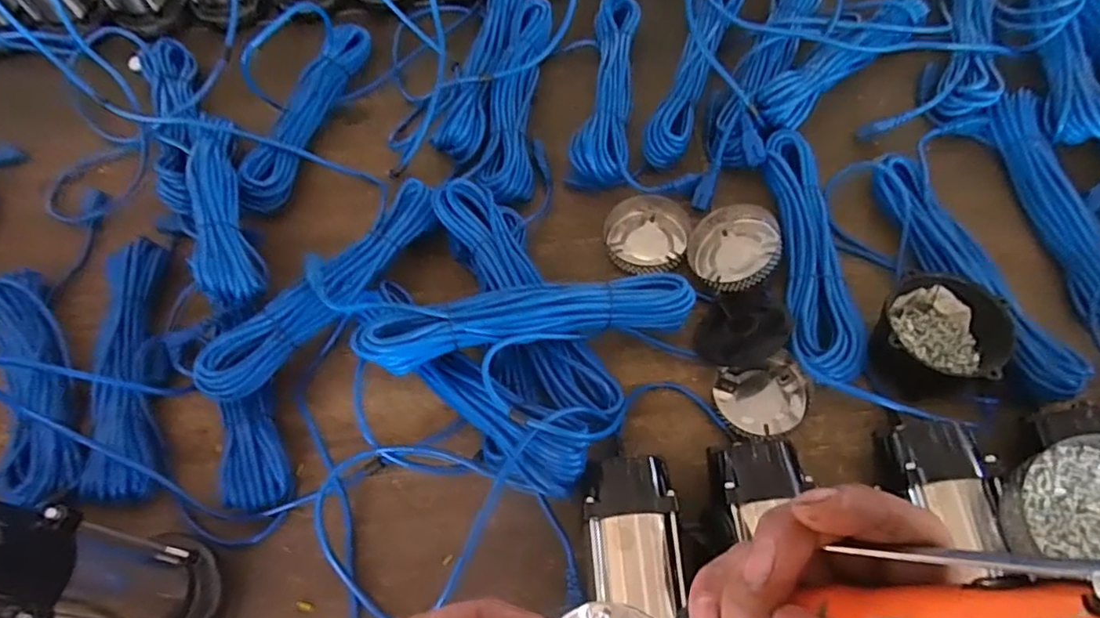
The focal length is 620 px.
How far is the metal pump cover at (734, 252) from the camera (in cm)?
73.5
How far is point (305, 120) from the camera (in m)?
0.853
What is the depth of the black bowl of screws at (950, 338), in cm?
65.9
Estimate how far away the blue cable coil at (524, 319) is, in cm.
65.7
